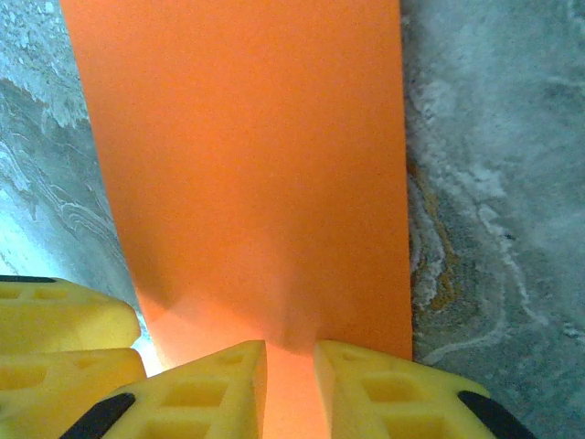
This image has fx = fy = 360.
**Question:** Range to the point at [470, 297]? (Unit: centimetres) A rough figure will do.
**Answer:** 7 cm

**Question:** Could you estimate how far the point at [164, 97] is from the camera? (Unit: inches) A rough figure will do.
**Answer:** 4 in

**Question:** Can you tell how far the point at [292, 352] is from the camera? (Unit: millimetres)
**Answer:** 96 mm

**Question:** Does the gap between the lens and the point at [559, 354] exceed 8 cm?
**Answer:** No

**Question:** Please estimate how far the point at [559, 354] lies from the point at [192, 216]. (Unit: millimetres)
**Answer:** 87 mm

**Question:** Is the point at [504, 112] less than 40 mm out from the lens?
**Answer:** No

